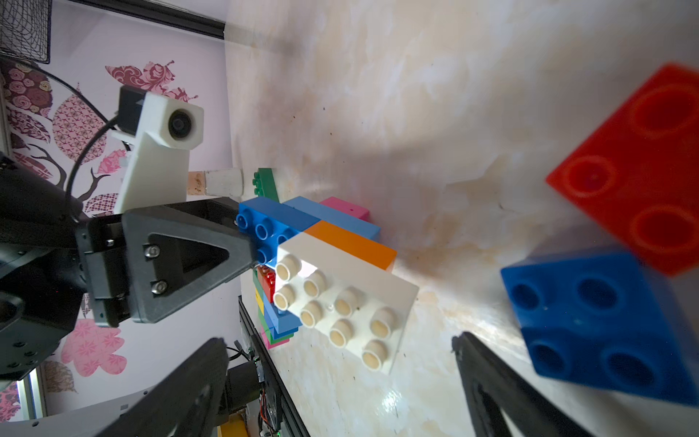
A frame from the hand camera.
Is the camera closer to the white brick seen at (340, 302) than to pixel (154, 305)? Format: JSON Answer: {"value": true}
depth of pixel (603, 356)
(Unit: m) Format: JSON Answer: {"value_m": 0.063}
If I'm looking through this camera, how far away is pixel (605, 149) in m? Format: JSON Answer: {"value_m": 0.063}
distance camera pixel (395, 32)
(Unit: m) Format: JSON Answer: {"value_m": 0.149}
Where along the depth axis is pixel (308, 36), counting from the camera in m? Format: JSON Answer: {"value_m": 0.252}
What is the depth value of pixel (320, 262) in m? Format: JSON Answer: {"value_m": 0.112}
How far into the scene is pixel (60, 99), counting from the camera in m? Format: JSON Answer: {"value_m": 0.566}
